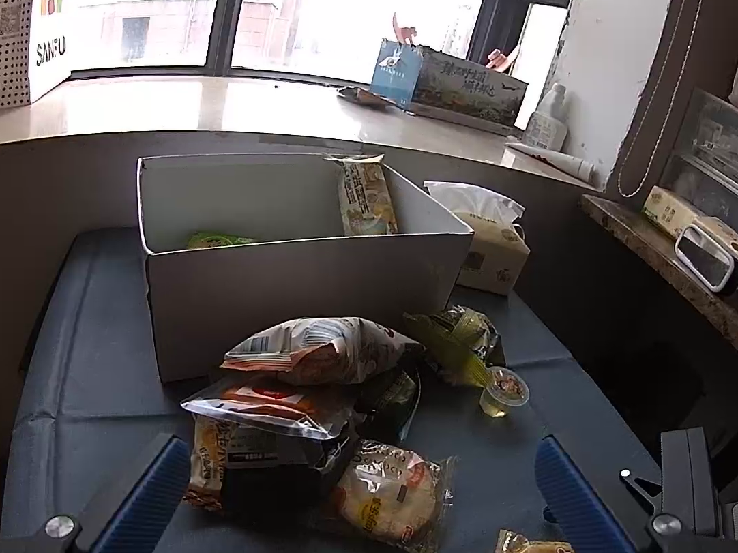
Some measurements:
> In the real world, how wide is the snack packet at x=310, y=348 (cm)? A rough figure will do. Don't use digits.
Four centimetres
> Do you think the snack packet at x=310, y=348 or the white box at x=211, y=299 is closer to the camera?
The snack packet
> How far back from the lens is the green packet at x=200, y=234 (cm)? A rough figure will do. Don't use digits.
Forty-three centimetres
